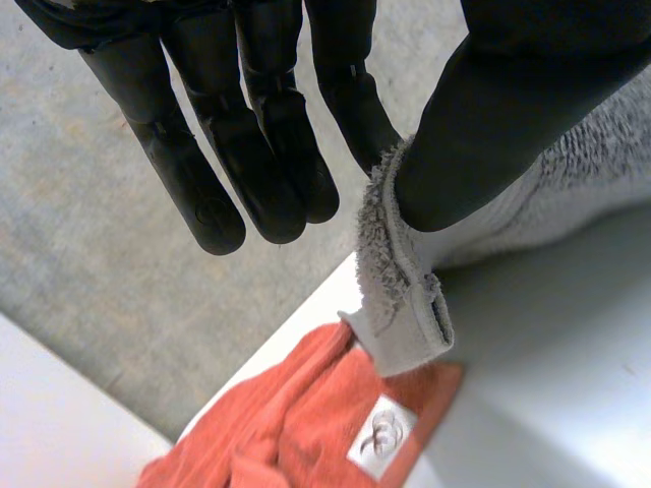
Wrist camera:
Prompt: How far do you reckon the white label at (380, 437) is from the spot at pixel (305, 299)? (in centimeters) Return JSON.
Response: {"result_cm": 42.3}

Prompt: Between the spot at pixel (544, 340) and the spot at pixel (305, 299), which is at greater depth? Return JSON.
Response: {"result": "spot at pixel (305, 299)"}

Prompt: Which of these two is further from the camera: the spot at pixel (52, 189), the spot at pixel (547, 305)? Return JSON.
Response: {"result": "spot at pixel (52, 189)"}

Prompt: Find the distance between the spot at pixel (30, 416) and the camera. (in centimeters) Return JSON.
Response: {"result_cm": 53.6}

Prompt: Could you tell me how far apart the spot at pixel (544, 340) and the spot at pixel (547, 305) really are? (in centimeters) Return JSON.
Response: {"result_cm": 3.1}

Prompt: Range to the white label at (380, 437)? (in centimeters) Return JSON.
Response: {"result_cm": 28.9}

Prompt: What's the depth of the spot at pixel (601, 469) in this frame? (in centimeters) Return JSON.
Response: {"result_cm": 18.5}

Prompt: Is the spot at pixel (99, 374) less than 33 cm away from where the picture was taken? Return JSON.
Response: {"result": false}

